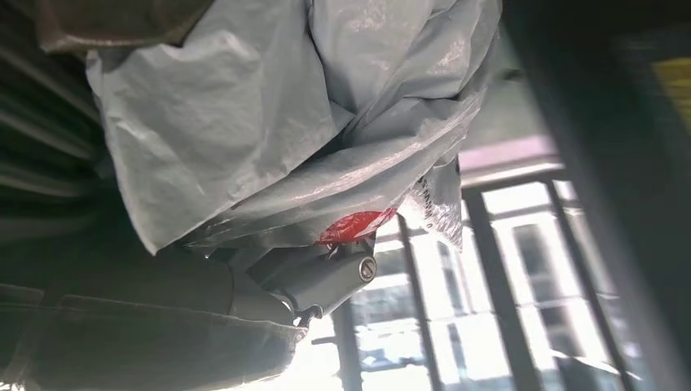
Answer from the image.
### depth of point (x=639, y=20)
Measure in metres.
0.233 metres

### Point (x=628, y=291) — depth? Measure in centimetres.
20.1 centimetres

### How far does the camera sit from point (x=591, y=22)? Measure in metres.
0.239 metres

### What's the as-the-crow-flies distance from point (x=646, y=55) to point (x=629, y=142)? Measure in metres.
0.062 metres

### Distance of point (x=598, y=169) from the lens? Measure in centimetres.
21.5 centimetres

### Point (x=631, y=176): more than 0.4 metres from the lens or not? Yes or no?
no

